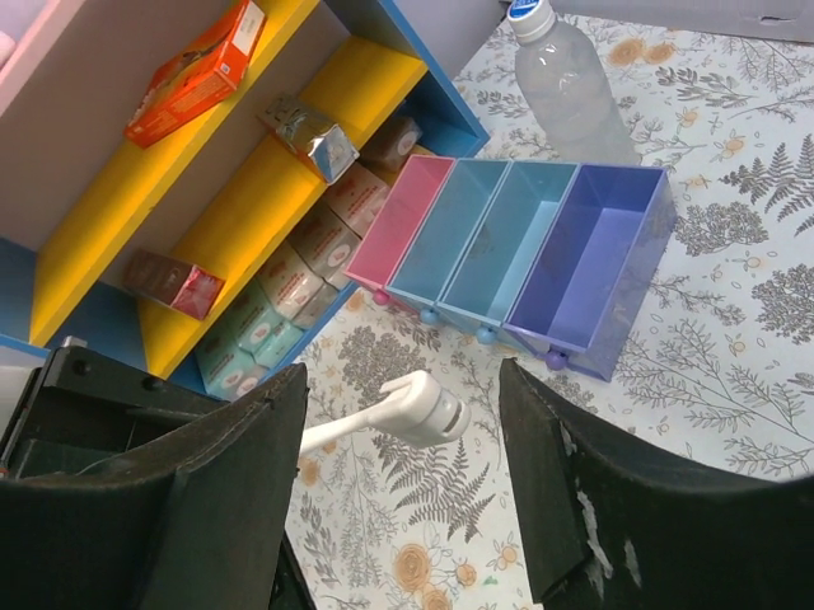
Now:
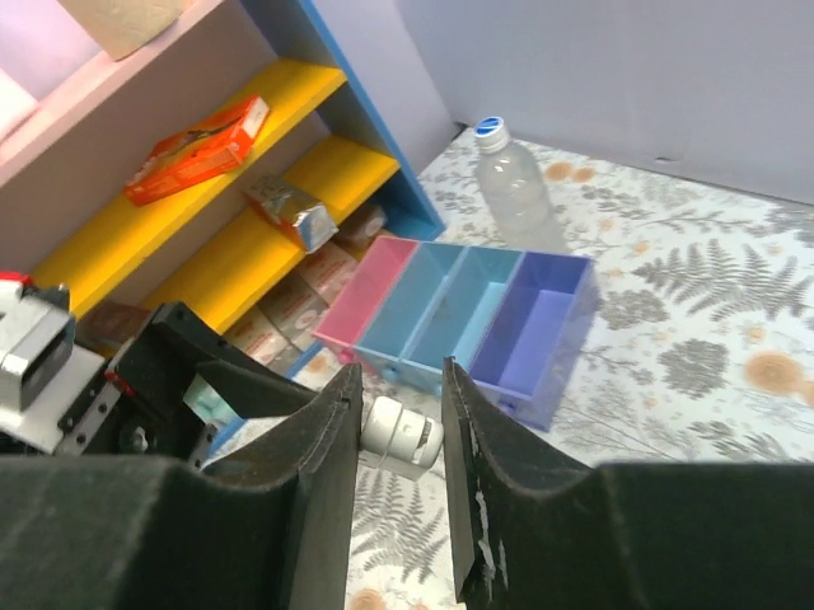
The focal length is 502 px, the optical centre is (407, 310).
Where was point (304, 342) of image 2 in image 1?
[340, 280]
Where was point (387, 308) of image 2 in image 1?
[422, 240]
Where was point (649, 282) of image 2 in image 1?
[743, 192]
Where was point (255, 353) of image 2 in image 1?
[286, 298]
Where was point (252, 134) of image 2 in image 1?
[246, 49]
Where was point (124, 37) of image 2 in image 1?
out of view
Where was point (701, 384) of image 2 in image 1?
[808, 324]
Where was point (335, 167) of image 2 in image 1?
[356, 76]
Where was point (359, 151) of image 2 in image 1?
[380, 54]
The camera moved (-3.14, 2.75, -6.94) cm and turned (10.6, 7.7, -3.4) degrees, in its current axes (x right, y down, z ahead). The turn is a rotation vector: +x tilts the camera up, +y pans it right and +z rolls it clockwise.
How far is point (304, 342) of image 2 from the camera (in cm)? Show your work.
Same point in image 1: (340, 280)
Lens distortion: small
Corrected for the turn = (340, 280) rotated by (-10.6, -7.7, 3.4) degrees = (268, 368)
Parallax in x = 268 − 304 = -36 px
Pixels from centre = 268 − 407 = -139 px
Depth = (focal length × move right − pixels from centre × move ahead) ÷ parallax = (502 × (-3.14) − (-139) × (-6.94)) ÷ (-36) = (-1576.28 − 964.66) ÷ (-36) = -2540.94 ÷ (-36) = 70.6 cm
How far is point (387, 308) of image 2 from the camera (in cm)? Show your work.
Same point in image 1: (422, 240)
Lens distortion: small
Corrected for the turn = (422, 240) rotated by (-10.6, -7.7, 3.4) degrees = (356, 332)
Parallax in x = 356 − 387 = -31 px
Pixels from centre = 356 − 407 = -51 px
Depth = (focal length × move right − pixels from centre × move ahead) ÷ parallax = (502 × (-3.14) − (-51) × (-6.94)) ÷ (-31) = (-1576.28 − 353.94) ÷ (-31) = -1930.22 ÷ (-31) = 62.3 cm
